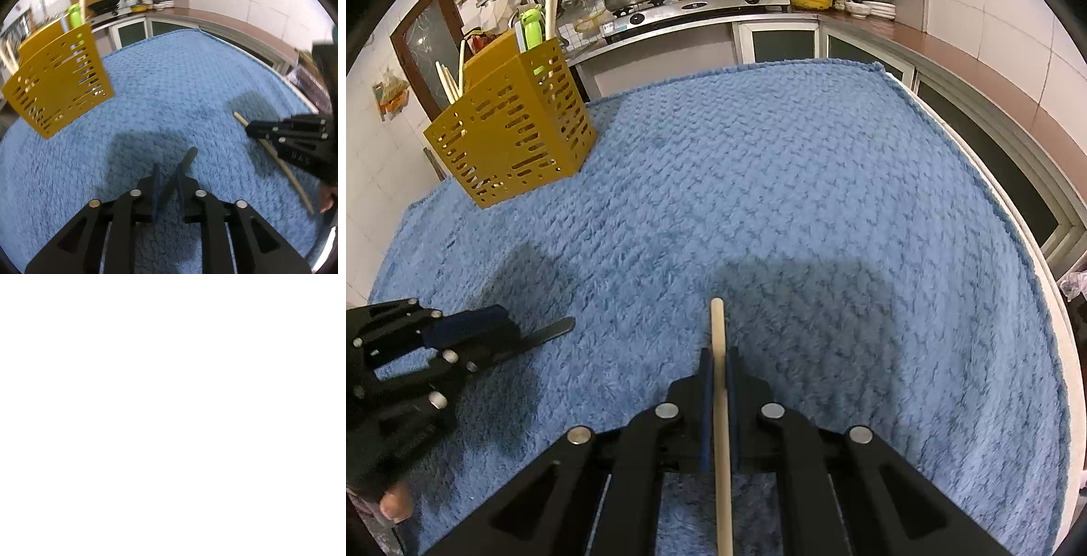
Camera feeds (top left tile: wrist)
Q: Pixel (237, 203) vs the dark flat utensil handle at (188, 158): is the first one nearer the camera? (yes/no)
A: Yes.
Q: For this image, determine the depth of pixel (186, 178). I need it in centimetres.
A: 9.8 centimetres.
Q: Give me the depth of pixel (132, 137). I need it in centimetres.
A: 15.8 centimetres.
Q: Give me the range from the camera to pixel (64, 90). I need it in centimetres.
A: 14.2 centimetres.
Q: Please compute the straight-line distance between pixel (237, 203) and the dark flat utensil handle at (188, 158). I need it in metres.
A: 0.080 metres.
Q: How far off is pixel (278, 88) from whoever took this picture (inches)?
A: 8.2 inches.
